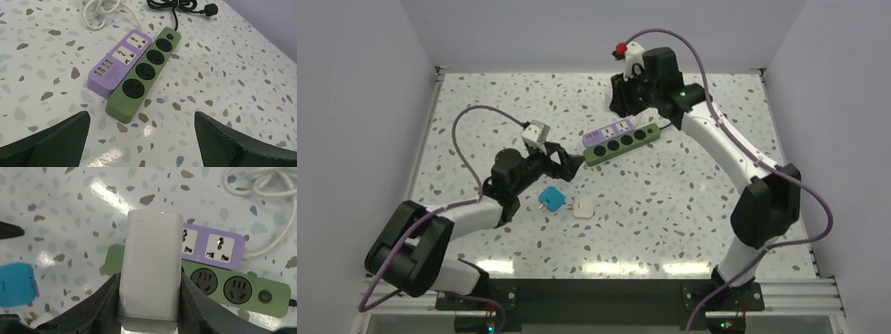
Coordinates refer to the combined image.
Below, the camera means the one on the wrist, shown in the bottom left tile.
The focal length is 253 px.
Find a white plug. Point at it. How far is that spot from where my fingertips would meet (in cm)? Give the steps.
Where the fingertips would meet: at (149, 278), depth: about 14.9 cm
White plug: at (150, 260), depth: about 12.5 cm
Forward = object depth - fingertip depth = 12.5 - 14.9 = -2.4 cm
Right of the fingertips: about 0.1 cm
Down from the fingertips: about -1.2 cm
Straight-line distance = sqrt(forward^2 + right^2 + down^2) = sqrt((-2.4)^2 + 0.1^2 + (-1.2)^2) = 2.7 cm
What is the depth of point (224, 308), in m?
0.092
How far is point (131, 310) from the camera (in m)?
0.114
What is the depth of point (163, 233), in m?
0.129
